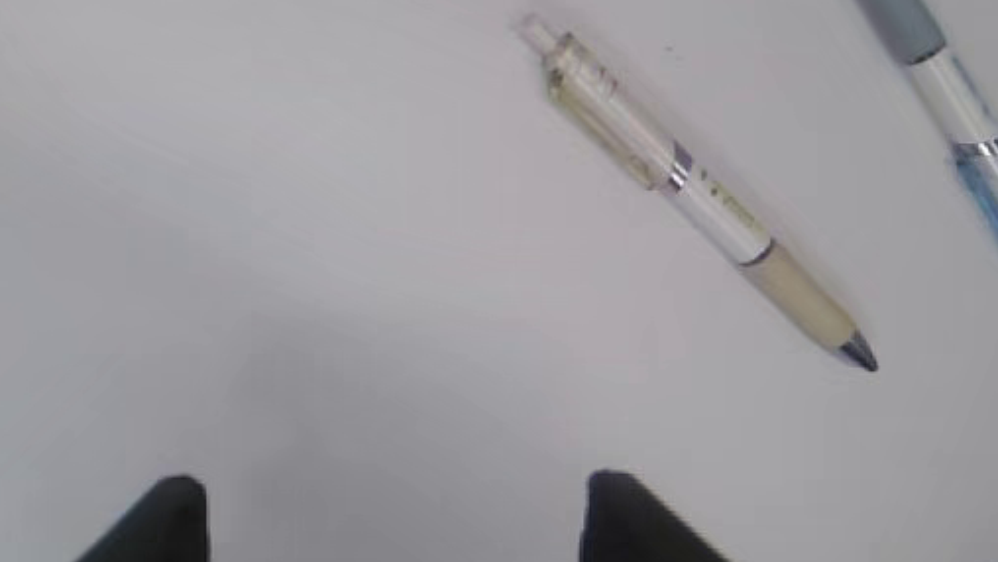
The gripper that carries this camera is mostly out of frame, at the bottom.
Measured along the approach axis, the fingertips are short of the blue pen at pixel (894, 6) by 18.8 centimeters.
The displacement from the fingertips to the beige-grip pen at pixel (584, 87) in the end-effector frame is 5.3 centimeters right, 2.9 centimeters up and 16.6 centimeters forward.
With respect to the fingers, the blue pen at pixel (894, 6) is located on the right.
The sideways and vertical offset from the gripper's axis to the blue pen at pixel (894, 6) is 14.3 centimeters right and 4.8 centimeters up.
